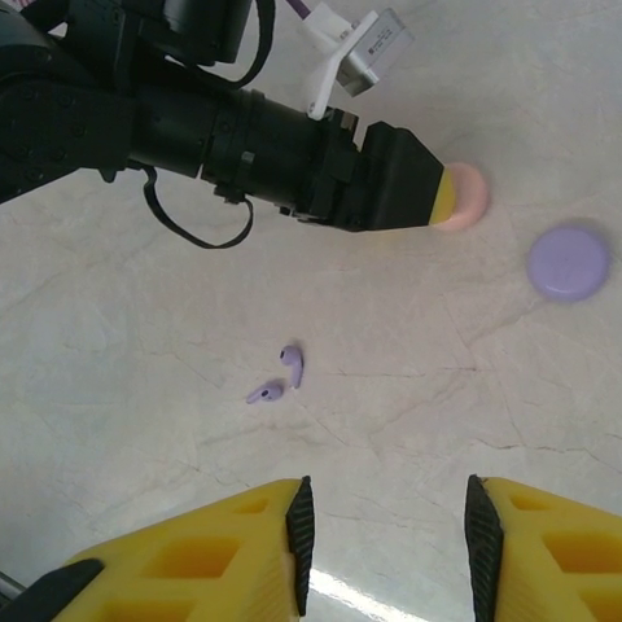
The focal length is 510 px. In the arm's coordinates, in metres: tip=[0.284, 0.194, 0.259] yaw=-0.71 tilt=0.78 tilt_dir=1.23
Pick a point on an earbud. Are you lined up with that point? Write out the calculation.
Earbud: at (292, 355)
Where the gripper would land if lowered straight down: (522, 463)
Gap right in the picture: about -0.161 m
Gap up in the picture: about 0.079 m
Picture right, in the arm's axes = (cos(yaw), sin(yaw)) = (cos(-0.71), sin(-0.71)) = (0.758, -0.652)
Picture up, in the arm's axes = (-sin(yaw), cos(yaw)) = (0.652, 0.758)
Move = gap right * picture right + gap up * picture up = -0.161 * (0.758, -0.652) + 0.079 * (0.652, 0.758) = (-0.071, 0.165) m
Goal = tip + move = (0.284, 0.194) + (-0.071, 0.165) = (0.213, 0.359) m
Length of the move = sqrt((-0.071)^2 + 0.165^2) = 0.180 m
Lined up (within 0.02 m)? 0.180 >= 0.02, so no
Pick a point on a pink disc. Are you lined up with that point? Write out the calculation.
Pink disc: at (471, 187)
Where the gripper would land if lowered straight down: (522, 463)
Gap right in the picture: about -0.017 m
Gap up in the picture: about 0.181 m
Picture right, in the arm's axes = (cos(yaw), sin(yaw)) = (cos(-0.71), sin(-0.71)) = (0.758, -0.652)
Picture up, in the arm's axes = (-sin(yaw), cos(yaw)) = (0.652, 0.758)
Move = gap right * picture right + gap up * picture up = -0.017 * (0.758, -0.652) + 0.181 * (0.652, 0.758) = (0.105, 0.148) m
Goal = tip + move = (0.284, 0.194) + (0.105, 0.148) = (0.389, 0.342) m
Length of the move = sqrt(0.105^2 + 0.148^2) = 0.181 m
Lined up (within 0.02 m)? 0.181 >= 0.02, so no
